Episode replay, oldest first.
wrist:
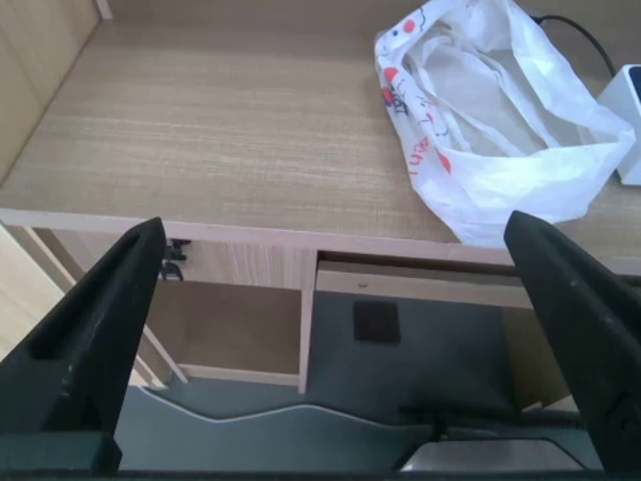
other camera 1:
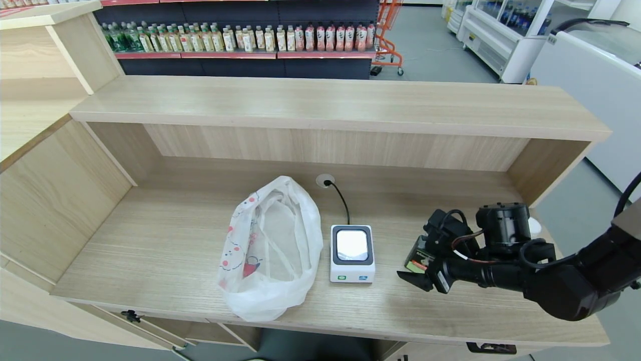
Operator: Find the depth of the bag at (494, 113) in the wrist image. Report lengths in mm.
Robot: 509
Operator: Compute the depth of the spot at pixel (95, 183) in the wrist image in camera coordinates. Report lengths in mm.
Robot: 418
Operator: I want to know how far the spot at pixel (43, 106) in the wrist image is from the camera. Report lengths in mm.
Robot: 469
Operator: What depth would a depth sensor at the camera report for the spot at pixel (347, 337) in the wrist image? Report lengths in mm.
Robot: 1091
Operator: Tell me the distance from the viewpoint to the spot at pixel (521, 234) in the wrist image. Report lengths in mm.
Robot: 123
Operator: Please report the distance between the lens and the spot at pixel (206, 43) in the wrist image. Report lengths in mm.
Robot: 560
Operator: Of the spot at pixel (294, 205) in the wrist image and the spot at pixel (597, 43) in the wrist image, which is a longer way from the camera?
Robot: spot at pixel (597, 43) in the wrist image
